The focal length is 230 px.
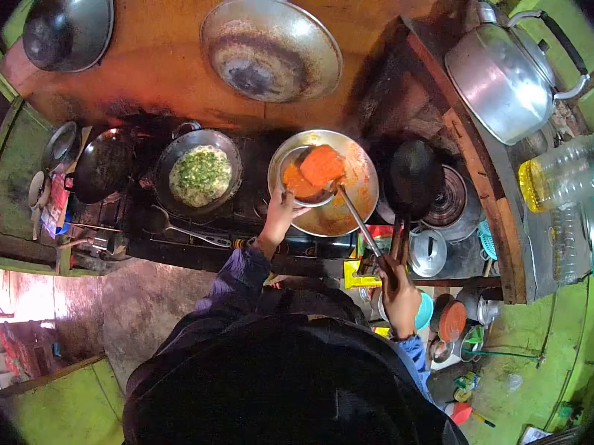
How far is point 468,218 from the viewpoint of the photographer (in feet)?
2.458

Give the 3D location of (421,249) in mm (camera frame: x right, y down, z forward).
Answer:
(499, 110, 820)

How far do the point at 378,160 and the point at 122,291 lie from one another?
1774 millimetres

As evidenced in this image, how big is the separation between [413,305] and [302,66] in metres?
0.514

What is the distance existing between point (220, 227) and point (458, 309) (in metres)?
1.674

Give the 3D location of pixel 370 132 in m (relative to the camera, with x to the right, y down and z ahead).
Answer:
(0.253, -0.306, 0.709)

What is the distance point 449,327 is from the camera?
128.1 cm

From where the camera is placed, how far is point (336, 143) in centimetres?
72.0

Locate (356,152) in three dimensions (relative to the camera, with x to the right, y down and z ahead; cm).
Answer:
(19.9, -23.4, 72.5)

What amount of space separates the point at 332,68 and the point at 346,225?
0.460 m

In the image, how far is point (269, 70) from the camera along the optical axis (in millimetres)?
373

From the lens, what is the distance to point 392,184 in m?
0.747

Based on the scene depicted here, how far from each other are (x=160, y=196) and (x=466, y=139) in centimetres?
85.6

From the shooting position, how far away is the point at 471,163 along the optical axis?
1.021 feet

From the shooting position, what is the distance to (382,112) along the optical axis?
666 mm

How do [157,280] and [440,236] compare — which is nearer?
[440,236]

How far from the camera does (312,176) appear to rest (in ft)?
1.829

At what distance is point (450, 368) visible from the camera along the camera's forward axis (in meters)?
1.344

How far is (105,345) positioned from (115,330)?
0.879 feet
